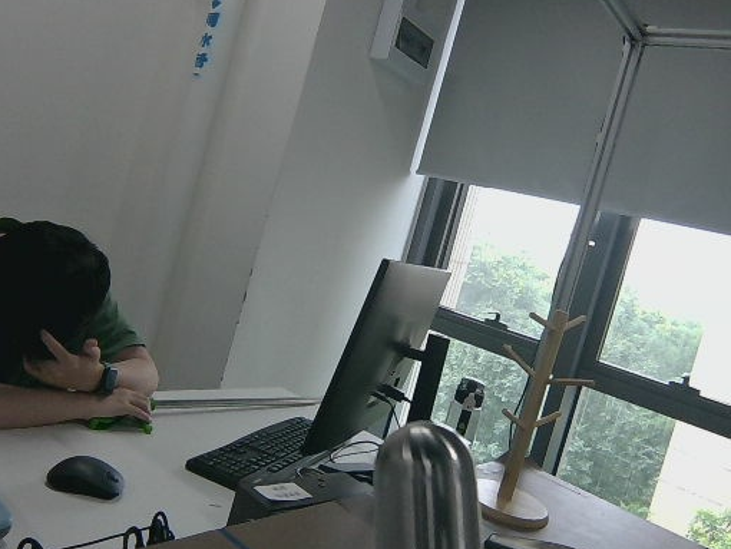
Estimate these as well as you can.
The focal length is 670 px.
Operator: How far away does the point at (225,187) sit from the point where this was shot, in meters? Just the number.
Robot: 2.558
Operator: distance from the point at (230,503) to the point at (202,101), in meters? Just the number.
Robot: 1.832
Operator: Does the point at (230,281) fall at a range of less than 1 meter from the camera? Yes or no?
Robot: no
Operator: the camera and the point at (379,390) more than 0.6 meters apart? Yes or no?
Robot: yes
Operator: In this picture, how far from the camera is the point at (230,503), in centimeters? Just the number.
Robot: 111.2
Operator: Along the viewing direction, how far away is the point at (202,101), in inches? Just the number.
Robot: 101.0
